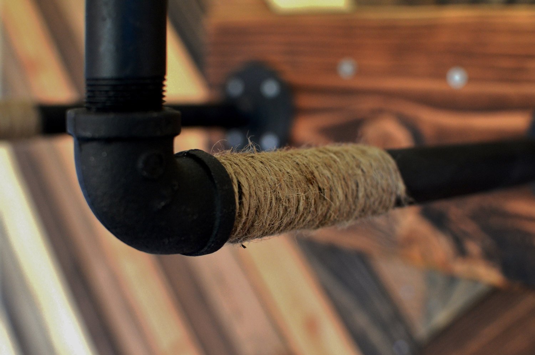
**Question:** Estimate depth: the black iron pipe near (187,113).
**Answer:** 73.0 cm

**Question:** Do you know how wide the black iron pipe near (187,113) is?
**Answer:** 2.3 cm

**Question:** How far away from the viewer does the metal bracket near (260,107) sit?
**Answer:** 80.9 cm

